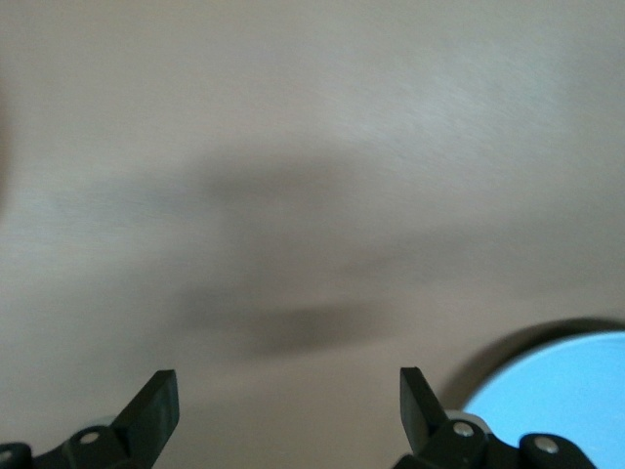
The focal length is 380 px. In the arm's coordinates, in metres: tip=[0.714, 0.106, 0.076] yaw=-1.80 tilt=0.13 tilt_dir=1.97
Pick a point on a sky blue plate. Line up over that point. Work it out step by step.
Sky blue plate: at (561, 392)
Where the gripper would land: (310, 304)
Error right in the picture ~ 0.160 m
Error up in the picture ~ -0.055 m
Picture right, in the arm's axes = (cos(yaw), sin(yaw)) = (cos(-1.80), sin(-1.80)) = (-0.227, -0.974)
Picture up, in the arm's axes = (-sin(yaw), cos(yaw)) = (0.974, -0.227)
Move = error right * picture right + error up * picture up = 0.160 * (-0.227, -0.974) + (-0.055) * (0.974, -0.227) = (-0.090, -0.143) m
Target = tip + move = (0.714, 0.106) + (-0.090, -0.143) = (0.624, -0.037) m
Distance to move = sqrt((-0.090)**2 + (-0.143)**2) = 0.169 m
Lined up before moving (within 0.02 m)? 0.169 >= 0.02, so no
